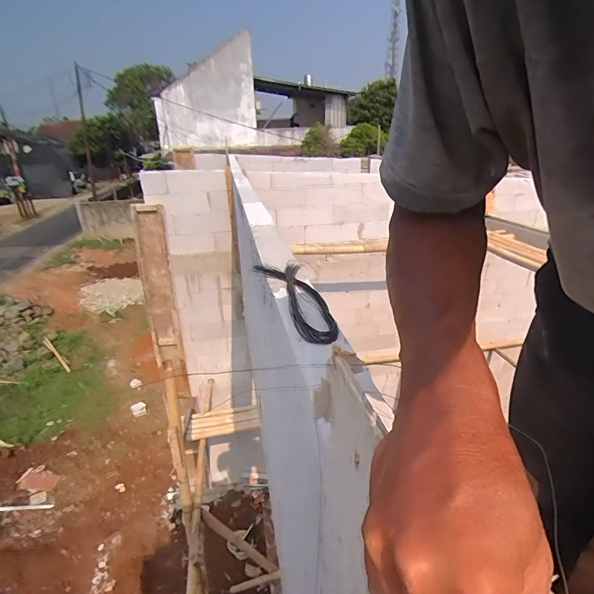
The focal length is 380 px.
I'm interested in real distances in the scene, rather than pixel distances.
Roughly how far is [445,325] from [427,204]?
0.111m

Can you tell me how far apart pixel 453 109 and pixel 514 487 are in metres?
0.233

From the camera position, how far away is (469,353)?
0.210m

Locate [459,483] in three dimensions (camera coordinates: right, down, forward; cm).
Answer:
(6.9, 7.9, 16.0)

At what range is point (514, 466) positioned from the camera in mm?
166

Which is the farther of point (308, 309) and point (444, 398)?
point (308, 309)

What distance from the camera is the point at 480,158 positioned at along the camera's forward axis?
0.282 metres

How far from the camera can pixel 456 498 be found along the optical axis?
6.14 inches

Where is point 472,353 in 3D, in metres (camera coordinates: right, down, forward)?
(0.098, 0.032, 0.209)

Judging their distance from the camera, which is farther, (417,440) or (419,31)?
(419,31)

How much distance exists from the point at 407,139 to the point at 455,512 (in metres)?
0.239

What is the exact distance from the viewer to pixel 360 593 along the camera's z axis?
274 mm

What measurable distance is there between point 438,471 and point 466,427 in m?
0.026

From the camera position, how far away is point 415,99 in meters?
0.262

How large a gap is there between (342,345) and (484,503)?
484 mm

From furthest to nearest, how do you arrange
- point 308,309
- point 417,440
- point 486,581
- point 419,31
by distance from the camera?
1. point 308,309
2. point 419,31
3. point 417,440
4. point 486,581

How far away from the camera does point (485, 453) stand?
169mm

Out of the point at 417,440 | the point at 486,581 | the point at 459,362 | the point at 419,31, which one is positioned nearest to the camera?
the point at 486,581

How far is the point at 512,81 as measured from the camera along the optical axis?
0.723ft

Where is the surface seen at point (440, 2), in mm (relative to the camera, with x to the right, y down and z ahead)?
(81, -165, 211)

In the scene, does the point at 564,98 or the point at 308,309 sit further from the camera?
the point at 308,309

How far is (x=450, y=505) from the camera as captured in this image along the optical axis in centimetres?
15.5
